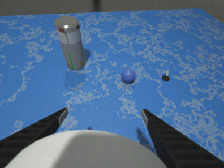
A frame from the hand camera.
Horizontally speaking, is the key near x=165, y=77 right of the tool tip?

Yes.

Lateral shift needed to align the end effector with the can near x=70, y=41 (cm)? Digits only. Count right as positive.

-9

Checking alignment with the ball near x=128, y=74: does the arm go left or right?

right

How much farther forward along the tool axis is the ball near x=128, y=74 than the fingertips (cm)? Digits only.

18

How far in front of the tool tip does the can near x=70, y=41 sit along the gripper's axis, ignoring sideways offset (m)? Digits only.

0.17

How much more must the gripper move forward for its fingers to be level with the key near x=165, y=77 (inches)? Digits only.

9

